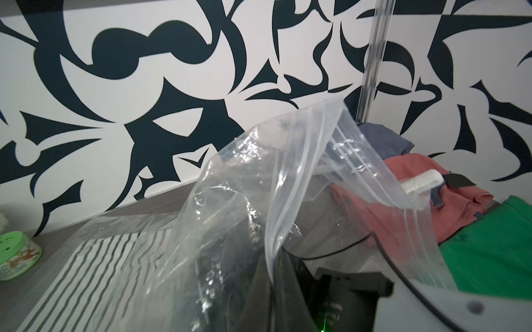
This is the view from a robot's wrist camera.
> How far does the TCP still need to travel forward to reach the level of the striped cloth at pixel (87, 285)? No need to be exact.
14 centimetres.
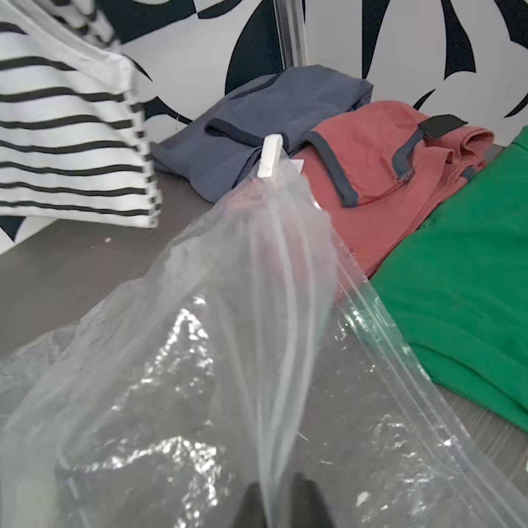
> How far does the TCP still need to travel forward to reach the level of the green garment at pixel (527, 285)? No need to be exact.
21 centimetres.
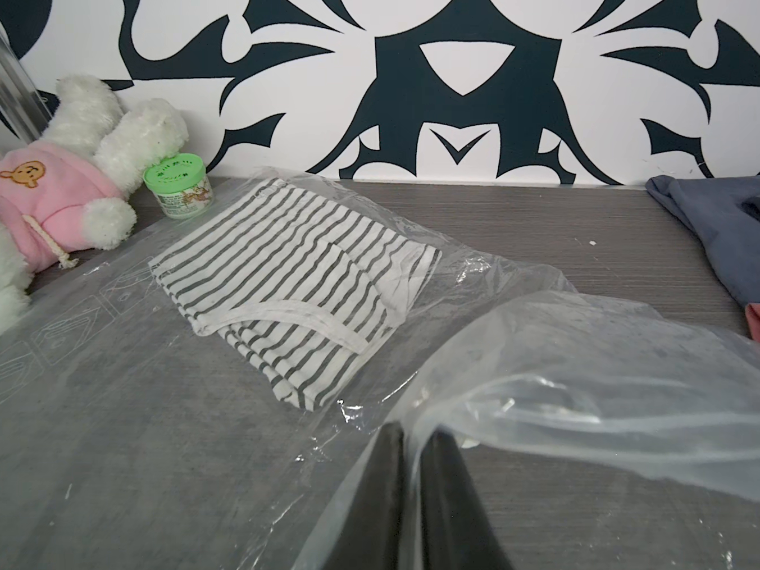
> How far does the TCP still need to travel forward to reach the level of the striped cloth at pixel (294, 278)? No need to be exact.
28 centimetres.
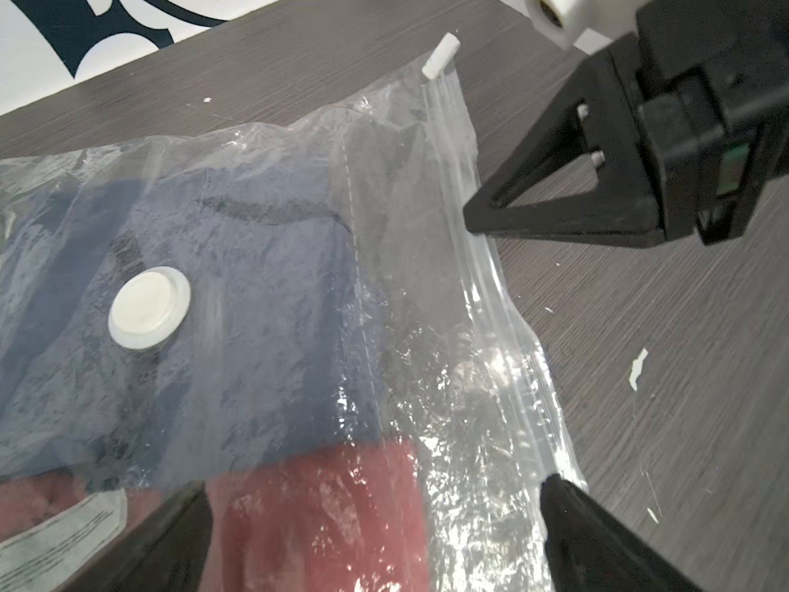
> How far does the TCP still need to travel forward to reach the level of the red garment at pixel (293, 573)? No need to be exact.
4 centimetres.
